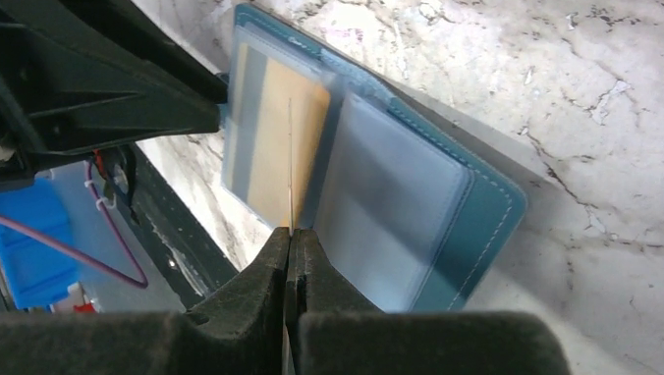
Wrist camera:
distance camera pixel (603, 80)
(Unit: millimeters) 110
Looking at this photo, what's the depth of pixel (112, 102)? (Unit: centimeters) 18.2
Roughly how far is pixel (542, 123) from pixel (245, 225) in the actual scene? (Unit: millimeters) 193
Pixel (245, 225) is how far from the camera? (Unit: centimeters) 27.2
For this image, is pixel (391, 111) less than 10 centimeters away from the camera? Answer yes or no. No.
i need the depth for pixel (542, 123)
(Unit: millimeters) 124
